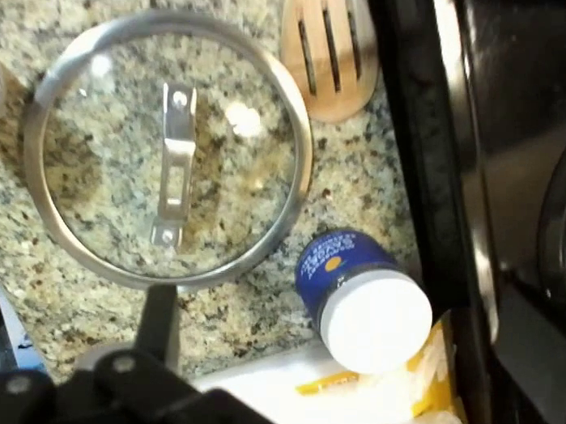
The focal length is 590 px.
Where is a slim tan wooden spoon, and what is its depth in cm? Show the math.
Position in the image: (329, 55)
Edge pixels: (281, 39), (375, 39)
Apparent size = 375 - 281 = 94 px
True size ≈ 5.6 cm
Distance = focal length * true size / apparent size = 590 * 5.6 / 94 = 35.1 cm
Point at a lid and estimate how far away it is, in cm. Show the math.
Position in the image: (376, 314)
Edge pixels: (335, 357), (417, 285)
Apparent size = sqrt((417 - 335)^2 + (357 - 285)^2) = 109 px
True size ≈ 6.1 cm
Distance = focal length * true size / apparent size = 590 * 6.1 / 109 = 33.0 cm
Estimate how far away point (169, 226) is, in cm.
38.2
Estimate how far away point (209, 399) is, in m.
0.097
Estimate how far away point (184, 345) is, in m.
0.417
